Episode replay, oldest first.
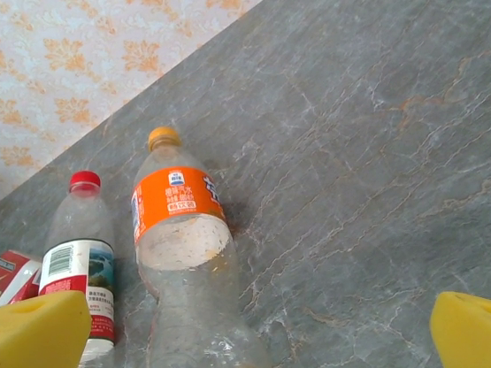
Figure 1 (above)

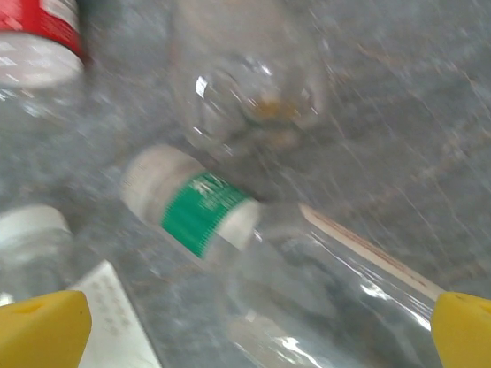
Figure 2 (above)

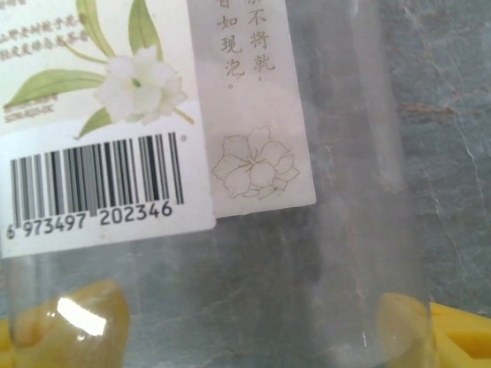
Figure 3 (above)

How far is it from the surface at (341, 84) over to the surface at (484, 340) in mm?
106mm
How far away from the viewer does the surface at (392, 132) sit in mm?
138mm
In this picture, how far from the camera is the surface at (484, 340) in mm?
65mm
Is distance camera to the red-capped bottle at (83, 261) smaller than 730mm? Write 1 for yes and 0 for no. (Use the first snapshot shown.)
1
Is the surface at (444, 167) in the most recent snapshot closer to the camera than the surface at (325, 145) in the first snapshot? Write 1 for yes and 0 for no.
1
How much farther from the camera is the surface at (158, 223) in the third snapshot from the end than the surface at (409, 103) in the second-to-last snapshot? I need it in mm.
64mm
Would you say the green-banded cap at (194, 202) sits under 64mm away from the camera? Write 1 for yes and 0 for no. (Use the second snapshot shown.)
0
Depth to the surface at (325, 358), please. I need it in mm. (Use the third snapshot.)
125mm
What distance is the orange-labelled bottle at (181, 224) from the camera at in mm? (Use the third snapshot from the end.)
233mm
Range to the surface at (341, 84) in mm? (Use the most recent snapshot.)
142mm
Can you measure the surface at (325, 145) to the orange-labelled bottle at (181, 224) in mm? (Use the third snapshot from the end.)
128mm
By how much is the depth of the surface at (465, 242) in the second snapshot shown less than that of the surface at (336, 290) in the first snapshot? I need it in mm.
62mm
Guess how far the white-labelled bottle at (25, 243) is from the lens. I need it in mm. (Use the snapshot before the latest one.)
196mm
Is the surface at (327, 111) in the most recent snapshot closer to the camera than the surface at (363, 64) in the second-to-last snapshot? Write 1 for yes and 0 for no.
1
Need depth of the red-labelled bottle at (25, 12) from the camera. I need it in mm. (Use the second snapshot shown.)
199mm
